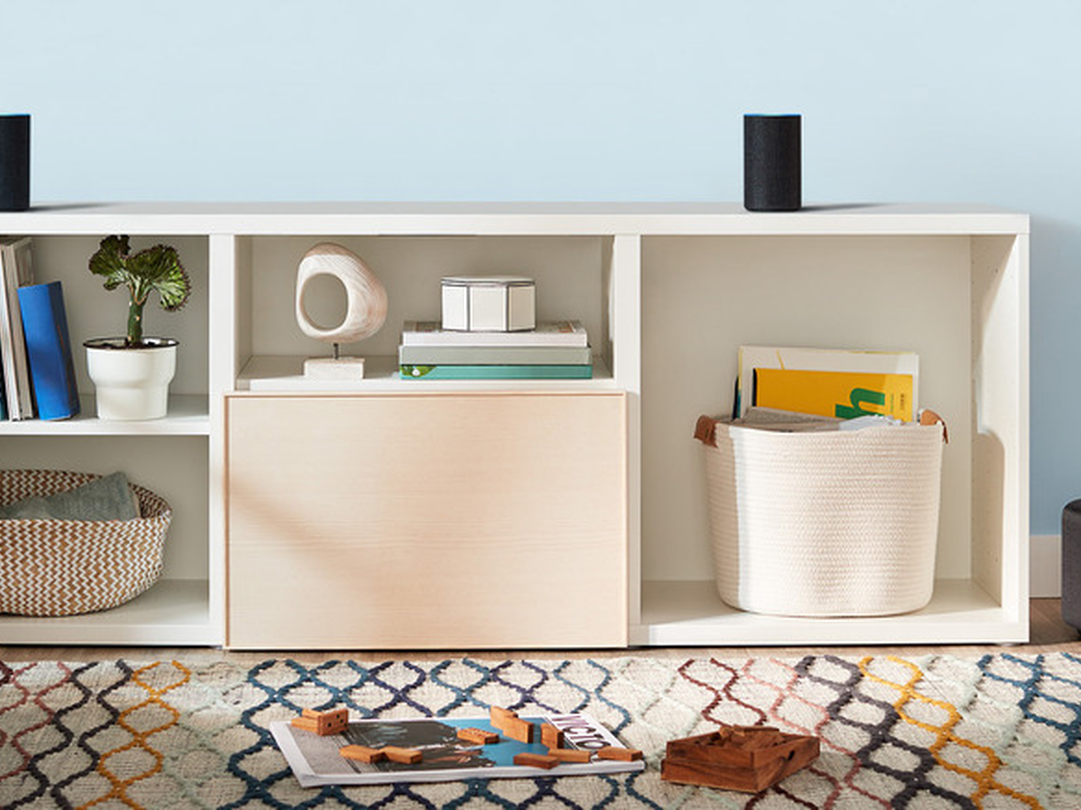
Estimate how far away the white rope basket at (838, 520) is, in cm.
235.0
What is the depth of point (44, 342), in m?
2.355
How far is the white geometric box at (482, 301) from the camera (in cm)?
235.0
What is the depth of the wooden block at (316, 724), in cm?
194.6
